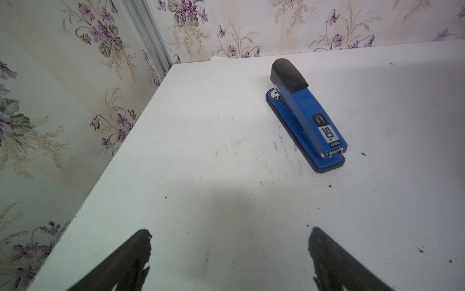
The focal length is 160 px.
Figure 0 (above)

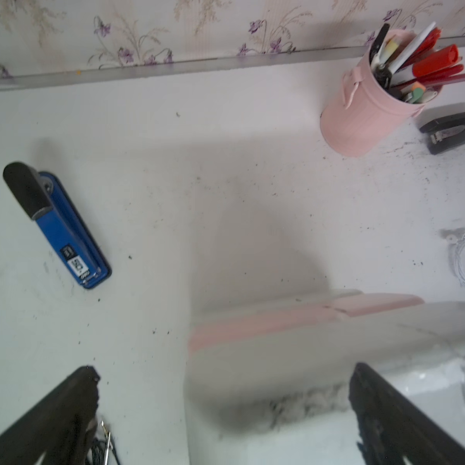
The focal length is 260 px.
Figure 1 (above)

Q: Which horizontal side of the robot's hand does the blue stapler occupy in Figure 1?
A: Left.
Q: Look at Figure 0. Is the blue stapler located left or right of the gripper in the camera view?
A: Right.
